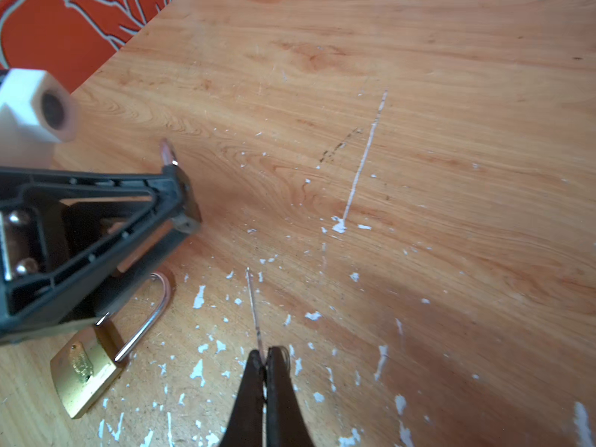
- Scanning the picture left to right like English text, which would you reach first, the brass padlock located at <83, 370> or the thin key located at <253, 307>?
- The brass padlock.
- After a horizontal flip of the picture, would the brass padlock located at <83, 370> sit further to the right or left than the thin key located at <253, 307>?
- Right.
